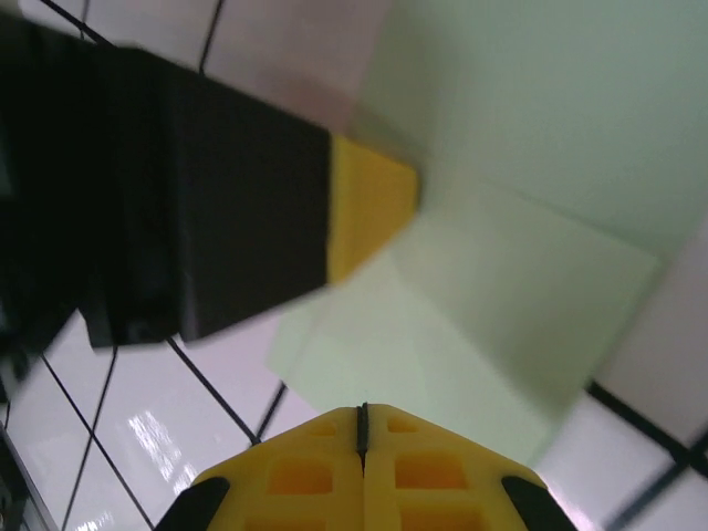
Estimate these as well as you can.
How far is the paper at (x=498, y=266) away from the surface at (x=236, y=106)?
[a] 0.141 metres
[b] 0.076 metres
b
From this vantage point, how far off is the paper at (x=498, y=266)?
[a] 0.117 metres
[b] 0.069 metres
a
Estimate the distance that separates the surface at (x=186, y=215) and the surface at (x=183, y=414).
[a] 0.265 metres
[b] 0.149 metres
b
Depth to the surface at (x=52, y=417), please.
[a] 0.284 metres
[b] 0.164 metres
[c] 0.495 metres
a
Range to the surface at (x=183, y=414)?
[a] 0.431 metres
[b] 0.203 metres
b
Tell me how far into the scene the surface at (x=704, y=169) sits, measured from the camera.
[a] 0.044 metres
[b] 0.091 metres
b
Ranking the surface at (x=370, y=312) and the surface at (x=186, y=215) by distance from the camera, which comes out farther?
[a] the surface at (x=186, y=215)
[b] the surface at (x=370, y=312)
b
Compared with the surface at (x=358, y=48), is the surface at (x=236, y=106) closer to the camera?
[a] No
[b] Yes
b
